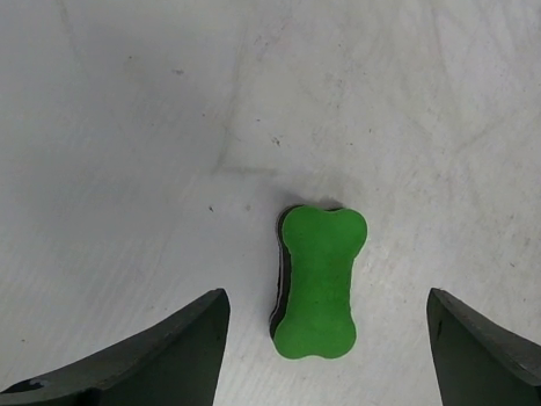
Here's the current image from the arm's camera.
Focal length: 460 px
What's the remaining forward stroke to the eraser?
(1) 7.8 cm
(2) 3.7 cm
2
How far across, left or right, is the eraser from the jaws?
Left 0.4 cm.
